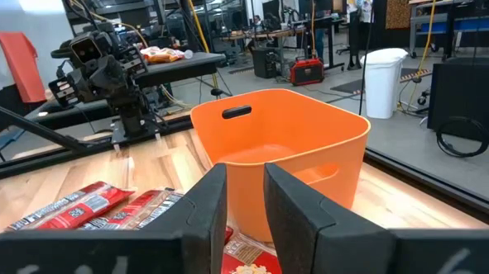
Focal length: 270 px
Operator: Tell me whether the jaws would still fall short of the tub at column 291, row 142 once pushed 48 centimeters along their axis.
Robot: no
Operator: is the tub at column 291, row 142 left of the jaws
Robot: no
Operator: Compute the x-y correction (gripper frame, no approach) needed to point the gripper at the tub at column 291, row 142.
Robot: right by 11.8 centimeters / down by 14.7 centimeters
